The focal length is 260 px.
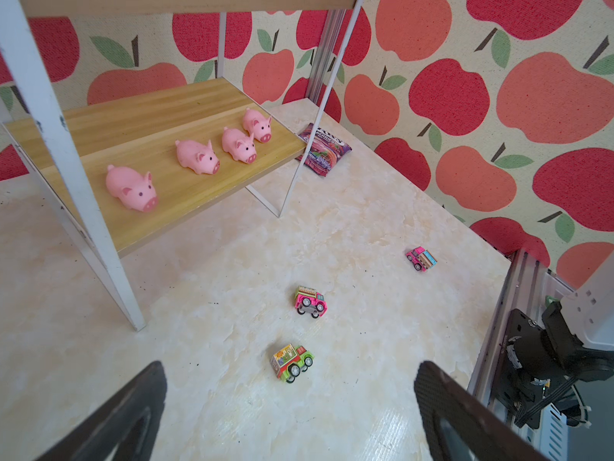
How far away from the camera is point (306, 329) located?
15.68 inches

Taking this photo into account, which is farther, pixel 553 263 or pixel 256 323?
pixel 553 263

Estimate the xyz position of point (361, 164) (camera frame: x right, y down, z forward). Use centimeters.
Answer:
(14.4, -16.6, 70.0)

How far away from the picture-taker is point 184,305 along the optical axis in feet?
1.19

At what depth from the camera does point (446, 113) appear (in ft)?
2.16

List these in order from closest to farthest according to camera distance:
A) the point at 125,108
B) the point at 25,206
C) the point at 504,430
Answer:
the point at 504,430 → the point at 125,108 → the point at 25,206

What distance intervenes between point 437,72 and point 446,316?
0.52 metres

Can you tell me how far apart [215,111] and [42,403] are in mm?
383

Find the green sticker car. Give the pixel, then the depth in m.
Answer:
(291,362), 0.339 m

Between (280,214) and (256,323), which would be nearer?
(256,323)

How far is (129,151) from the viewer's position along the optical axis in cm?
27.9

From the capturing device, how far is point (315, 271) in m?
0.46

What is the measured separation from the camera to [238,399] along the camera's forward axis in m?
0.32

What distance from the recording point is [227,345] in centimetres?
35.1

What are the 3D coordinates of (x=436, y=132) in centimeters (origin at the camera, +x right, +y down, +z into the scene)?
(33.7, -24.1, 69.3)

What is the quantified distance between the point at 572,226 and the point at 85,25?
0.99 meters

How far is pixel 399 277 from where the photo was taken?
0.52 meters

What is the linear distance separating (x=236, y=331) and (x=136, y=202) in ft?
0.71

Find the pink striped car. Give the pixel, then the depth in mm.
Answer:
(421, 259), 526 mm
